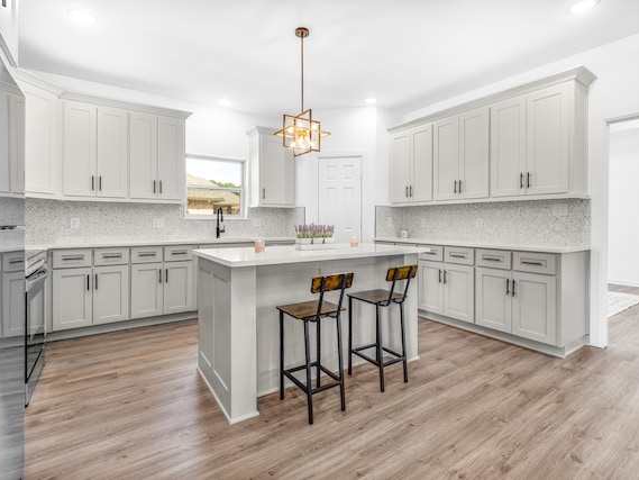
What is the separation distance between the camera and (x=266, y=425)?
2.23m

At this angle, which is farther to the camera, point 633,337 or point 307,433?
point 633,337

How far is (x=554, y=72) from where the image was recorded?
3.86m

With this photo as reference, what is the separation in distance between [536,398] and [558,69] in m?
3.48

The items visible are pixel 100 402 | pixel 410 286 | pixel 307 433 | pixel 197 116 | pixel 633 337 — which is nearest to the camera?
pixel 307 433

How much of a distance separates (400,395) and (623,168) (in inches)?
274

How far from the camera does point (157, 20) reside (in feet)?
10.5

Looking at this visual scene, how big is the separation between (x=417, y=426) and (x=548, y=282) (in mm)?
2072

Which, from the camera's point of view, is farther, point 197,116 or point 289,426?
point 197,116

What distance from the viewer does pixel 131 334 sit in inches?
161

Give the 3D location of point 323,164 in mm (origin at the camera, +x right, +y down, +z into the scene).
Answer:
(78, -1195, 5630)

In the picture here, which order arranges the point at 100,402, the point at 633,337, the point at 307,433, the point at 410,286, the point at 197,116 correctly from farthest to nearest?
1. the point at 197,116
2. the point at 633,337
3. the point at 410,286
4. the point at 100,402
5. the point at 307,433

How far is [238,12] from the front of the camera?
10.1ft

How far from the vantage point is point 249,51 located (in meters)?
3.76

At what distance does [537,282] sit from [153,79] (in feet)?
16.2

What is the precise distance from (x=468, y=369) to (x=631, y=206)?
598 centimetres

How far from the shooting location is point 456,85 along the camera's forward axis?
4.59 metres

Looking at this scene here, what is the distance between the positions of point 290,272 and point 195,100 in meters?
3.70

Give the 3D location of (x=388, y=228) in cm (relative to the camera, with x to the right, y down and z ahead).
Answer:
(109, -18, 555)

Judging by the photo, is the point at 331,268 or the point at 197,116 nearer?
the point at 331,268

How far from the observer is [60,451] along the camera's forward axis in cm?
201

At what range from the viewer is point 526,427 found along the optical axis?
216 centimetres

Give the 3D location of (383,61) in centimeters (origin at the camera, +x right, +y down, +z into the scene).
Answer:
(72, -200, 395)
